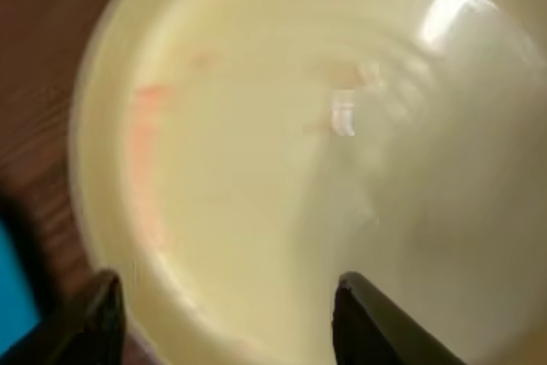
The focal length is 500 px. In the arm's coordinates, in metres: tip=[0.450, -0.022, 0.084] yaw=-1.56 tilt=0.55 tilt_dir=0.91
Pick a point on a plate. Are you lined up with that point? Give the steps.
Plate: pixel (362, 108)
Where the gripper would land: (337, 193)
Offset right in the picture ~ 0.008 m
Offset up in the picture ~ 0.030 m
Picture right, in the arm's axes = (cos(yaw), sin(yaw)) = (cos(-1.56), sin(-1.56)) = (0.011, -1.000)
Picture up, in the arm's axes = (-sin(yaw), cos(yaw)) = (1.000, 0.011)
Move = offset right * picture right + offset up * picture up = 0.008 * (0.011, -1.000) + 0.030 * (1.000, 0.011) = (0.030, -0.008) m
Target = tip + move = (0.450, -0.022) + (0.030, -0.008) = (0.480, -0.030) m
Length of the move = sqrt(0.030**2 + (-0.008)**2) = 0.031 m
Lined up (within 0.02 m)? 0.031 >= 0.02, so no
